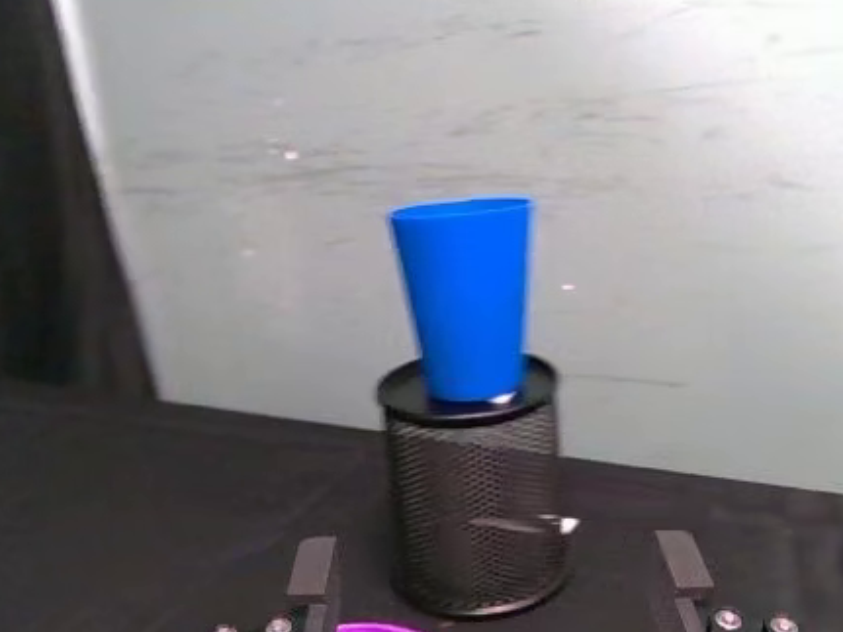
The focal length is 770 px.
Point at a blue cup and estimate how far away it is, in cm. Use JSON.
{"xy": [464, 251], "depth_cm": 30.9}
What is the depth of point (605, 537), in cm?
39.3
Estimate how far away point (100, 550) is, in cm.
42.3
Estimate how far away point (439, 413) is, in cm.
31.9
